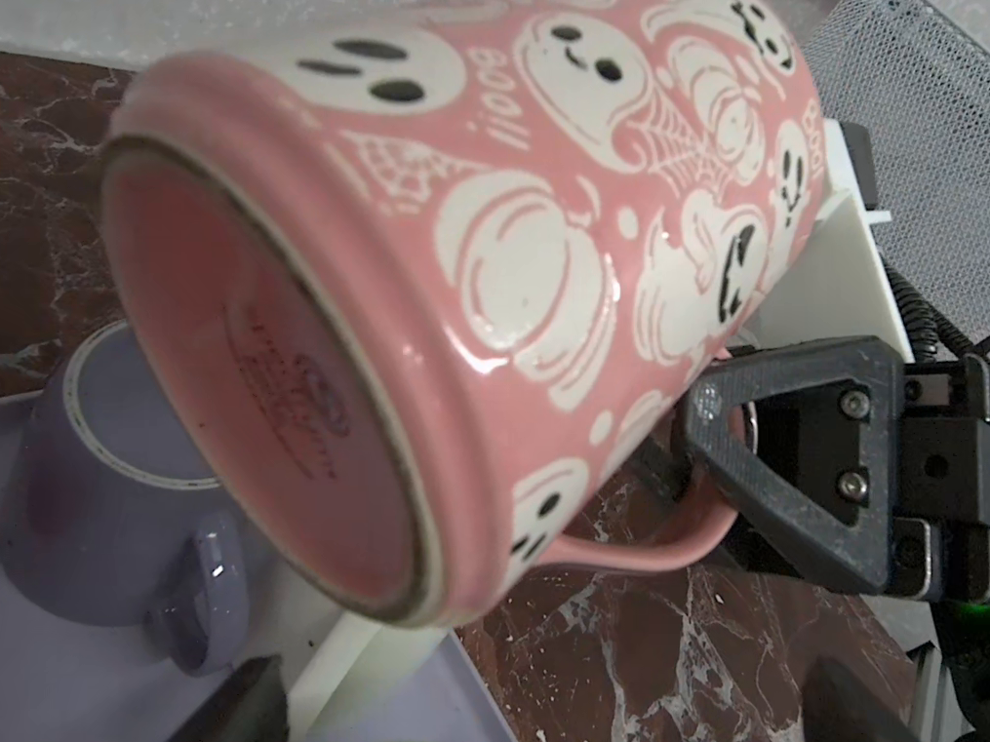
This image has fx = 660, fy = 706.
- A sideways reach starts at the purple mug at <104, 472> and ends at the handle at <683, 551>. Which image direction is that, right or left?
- Right
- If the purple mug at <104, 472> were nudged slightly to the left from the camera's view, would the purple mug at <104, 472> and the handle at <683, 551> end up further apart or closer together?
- Further apart
